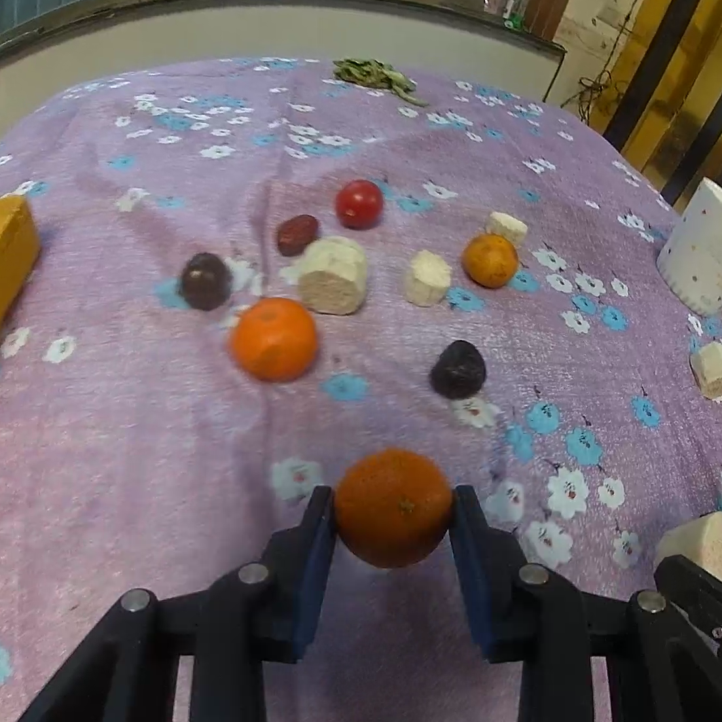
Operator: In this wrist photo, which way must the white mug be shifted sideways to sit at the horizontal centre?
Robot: Left
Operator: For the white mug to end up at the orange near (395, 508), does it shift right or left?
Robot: Left
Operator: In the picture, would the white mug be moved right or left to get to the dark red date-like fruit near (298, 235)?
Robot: Left
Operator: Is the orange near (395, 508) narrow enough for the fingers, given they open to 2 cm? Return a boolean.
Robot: False
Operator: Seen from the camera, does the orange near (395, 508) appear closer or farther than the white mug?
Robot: Closer
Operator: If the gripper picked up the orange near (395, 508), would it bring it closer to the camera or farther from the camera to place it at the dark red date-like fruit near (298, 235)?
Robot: Farther
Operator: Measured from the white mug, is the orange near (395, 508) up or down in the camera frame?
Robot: Down
